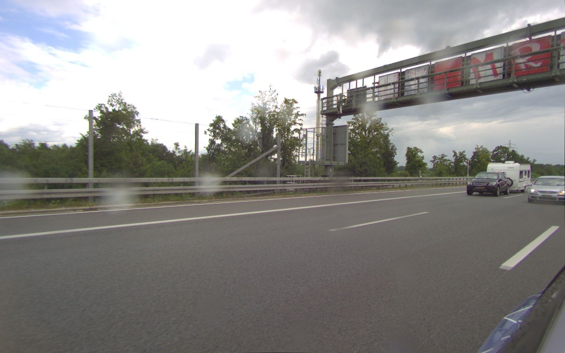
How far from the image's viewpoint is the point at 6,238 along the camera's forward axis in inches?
249

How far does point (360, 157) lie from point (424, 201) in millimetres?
29938

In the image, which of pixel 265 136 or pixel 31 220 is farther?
pixel 265 136

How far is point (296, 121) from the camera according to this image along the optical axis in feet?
130

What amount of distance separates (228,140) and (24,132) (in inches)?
944

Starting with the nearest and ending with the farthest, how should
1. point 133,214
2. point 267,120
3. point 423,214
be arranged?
point 133,214
point 423,214
point 267,120

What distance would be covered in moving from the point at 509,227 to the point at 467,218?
4.74ft

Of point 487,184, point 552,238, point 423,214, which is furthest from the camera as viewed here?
point 487,184

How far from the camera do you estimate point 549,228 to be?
8039 millimetres

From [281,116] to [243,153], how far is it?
27.6 feet

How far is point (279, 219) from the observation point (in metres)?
9.32

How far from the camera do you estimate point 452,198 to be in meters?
17.4

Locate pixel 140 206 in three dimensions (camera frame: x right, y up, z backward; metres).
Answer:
(-5.93, -1.36, -12.49)

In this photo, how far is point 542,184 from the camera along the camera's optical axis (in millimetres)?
16096

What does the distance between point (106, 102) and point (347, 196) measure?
28.0 m

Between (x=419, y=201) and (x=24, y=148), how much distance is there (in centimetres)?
7944

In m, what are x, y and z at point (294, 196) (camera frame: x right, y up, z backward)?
(0.97, -1.38, -18.05)

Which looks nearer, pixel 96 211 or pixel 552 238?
pixel 552 238

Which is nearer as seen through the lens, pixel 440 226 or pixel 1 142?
pixel 440 226

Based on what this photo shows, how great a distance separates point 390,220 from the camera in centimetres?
914

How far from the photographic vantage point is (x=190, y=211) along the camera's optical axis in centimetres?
1090

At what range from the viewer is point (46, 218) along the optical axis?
8.94m

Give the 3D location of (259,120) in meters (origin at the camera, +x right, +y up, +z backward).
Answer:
(-2.85, 7.38, -42.57)
